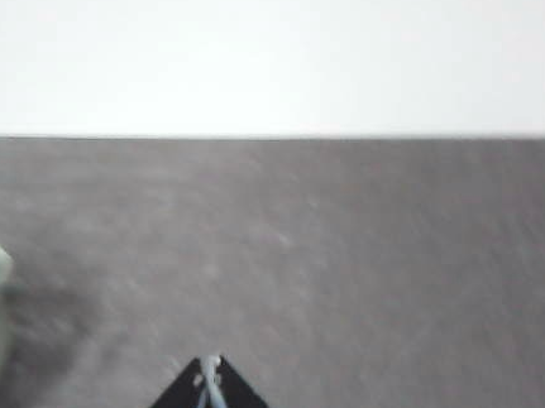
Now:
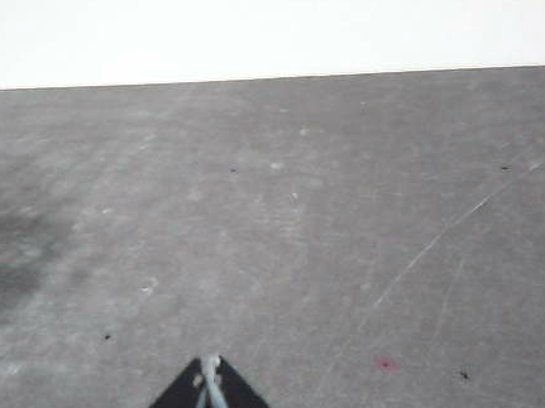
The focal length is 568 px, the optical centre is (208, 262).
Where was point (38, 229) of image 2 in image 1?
[69, 301]
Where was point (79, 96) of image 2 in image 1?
[101, 150]
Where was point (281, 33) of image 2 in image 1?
[292, 97]
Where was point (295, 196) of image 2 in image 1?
[304, 272]
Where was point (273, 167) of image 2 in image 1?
[284, 241]
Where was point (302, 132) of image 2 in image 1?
[311, 202]
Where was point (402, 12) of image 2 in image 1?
[407, 82]
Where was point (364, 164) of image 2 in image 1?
[368, 242]
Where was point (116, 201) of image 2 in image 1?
[140, 273]
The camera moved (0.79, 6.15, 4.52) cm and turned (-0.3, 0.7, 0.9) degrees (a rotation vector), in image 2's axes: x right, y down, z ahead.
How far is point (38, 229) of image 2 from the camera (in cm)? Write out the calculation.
Match in image 1: (69, 301)
Lens distortion: small
With the camera's turn undone = (69, 301) rotated by (0.3, -0.7, -0.9) degrees = (62, 300)
Disparity in y = 300 - 229 = 71 px
Pixels from centre = 300 - 262 = 38 px
Depth = (focal length · move down - pixels from centre · move ahead) / disparity = (568 · 6.15 - 38 · 4.52) / 71 = (3493.2 - 171.76) / 71 = 3321.44 / 71 = 46.8 cm
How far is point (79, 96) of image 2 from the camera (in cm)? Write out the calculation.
Match in image 1: (101, 150)
Lens distortion: small
With the camera's turn undone = (101, 150) rotated by (0.3, -0.7, -0.9) degrees = (92, 148)
Disparity in y = 148 - 96 = 52 px
Pixels from centre = 148 - 262 = -114 px
Depth = (focal length · move down - pixels from centre · move ahead) / disparity = (568 · 6.15 - (-114) · 4.52) / 52 = (3493.2 - (-515.28)) / 52 = 4008.48 / 52 = 77.1 cm
